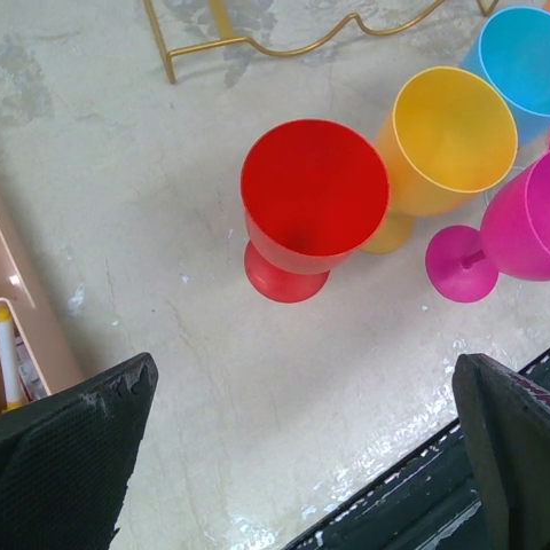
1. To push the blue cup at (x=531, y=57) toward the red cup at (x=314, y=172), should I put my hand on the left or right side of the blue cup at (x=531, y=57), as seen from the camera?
right
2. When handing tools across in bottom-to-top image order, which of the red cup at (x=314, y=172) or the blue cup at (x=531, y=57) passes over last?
the blue cup
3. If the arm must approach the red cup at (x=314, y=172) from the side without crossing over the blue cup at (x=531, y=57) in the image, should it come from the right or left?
left
